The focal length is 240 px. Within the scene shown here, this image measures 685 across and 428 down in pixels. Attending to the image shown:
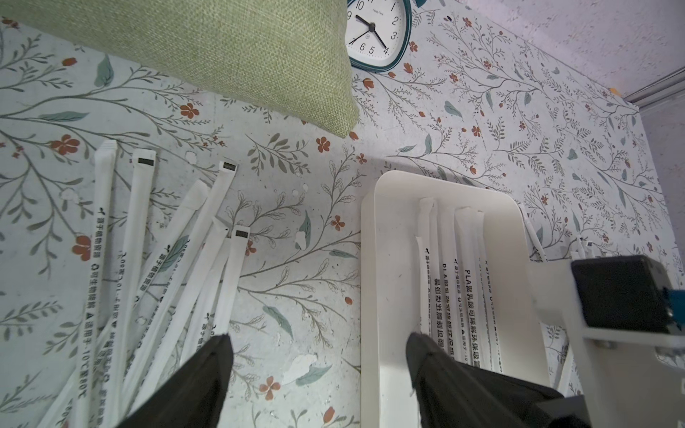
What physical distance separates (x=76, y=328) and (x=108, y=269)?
0.121 feet

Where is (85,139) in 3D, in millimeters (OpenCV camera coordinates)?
(-180, -51, 179)

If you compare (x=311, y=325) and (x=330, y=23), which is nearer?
(x=330, y=23)

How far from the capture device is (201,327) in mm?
174

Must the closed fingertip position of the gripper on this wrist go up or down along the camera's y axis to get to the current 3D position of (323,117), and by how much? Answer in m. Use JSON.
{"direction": "up", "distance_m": 0.120}

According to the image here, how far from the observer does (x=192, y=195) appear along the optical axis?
19.3 centimetres

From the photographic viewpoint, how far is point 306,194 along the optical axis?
0.230 meters

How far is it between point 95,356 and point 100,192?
10.3 centimetres

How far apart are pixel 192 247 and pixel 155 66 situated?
126 millimetres

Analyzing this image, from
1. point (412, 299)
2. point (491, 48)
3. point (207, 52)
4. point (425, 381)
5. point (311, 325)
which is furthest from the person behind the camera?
point (491, 48)

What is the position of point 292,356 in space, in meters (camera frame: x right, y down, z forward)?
(-0.027, 0.109, 0.192)

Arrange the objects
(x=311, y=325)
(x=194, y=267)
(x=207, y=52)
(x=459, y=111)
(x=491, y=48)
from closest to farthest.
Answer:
(x=207, y=52) → (x=194, y=267) → (x=311, y=325) → (x=459, y=111) → (x=491, y=48)

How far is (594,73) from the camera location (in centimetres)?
51.2

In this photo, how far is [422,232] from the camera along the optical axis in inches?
9.92

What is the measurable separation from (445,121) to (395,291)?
0.743ft

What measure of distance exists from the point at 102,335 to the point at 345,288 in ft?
0.577

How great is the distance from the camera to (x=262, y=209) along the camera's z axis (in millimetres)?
212

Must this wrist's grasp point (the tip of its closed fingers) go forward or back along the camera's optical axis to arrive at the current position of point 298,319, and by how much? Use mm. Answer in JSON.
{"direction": "forward", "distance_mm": 105}

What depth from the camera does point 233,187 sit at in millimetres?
208

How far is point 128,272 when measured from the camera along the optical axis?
163 mm

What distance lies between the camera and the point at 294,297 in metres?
0.204

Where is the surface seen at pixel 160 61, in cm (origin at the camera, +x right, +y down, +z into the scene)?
(-11.2, -9.6, 16.2)

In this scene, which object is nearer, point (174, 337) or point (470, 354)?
point (174, 337)

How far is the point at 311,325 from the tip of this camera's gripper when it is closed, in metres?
0.115

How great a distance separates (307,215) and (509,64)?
44.9cm

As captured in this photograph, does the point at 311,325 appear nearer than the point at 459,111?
Yes

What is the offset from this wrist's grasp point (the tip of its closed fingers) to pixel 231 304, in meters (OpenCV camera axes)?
(-0.073, 0.016, 0.089)
